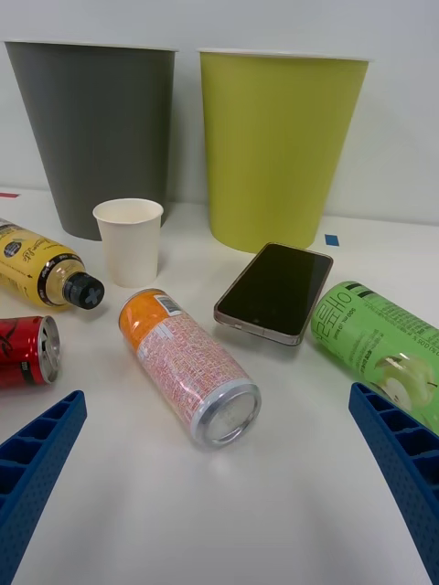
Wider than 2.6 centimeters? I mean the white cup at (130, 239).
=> yep
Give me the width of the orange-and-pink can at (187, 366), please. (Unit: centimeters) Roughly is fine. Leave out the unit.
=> 5
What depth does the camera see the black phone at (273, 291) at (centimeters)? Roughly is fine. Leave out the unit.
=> 34
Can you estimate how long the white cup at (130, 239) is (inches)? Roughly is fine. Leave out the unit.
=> 4
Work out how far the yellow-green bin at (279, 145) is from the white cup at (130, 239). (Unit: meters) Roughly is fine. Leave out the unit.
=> 0.20
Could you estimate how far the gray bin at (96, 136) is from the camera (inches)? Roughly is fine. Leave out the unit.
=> 16
